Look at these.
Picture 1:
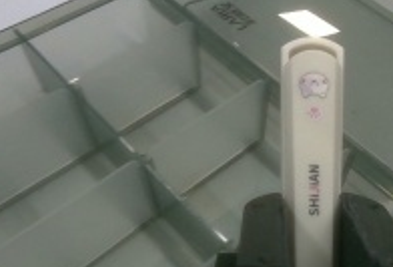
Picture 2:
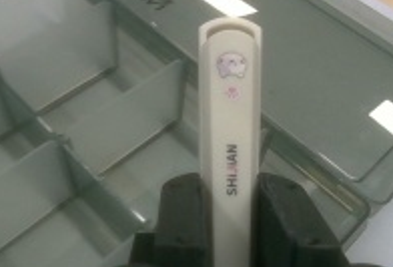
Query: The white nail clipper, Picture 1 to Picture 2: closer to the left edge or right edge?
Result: left edge
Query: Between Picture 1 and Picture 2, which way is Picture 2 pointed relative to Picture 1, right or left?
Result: right
